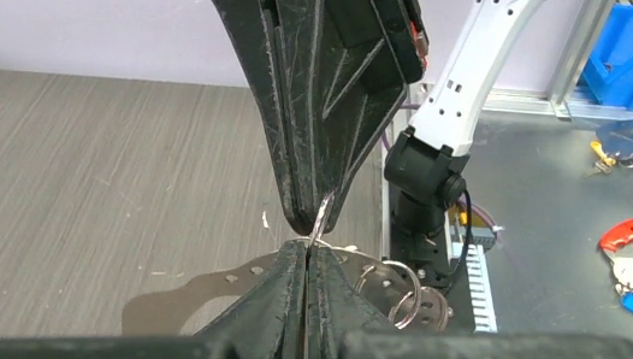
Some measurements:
Euclidean the surface at 551,136–the surface at 595,278 ... 269 mm.
Euclidean the surface at 371,83–the surface at 435,200 ... 401 mm.
Euclidean the surface at 358,49–the surface at 241,222 ... 508 mm.
range offset the surface at 595,278 behind the surface at 365,129 ... 432 mm.
more distant: the surface at 435,200 or the surface at 358,49 ... The surface at 435,200.
the surface at 371,83 camera depth ... 200 mm.
depth of the surface at 551,136 ... 818 mm.
depth of the surface at 241,222 ... 676 mm.
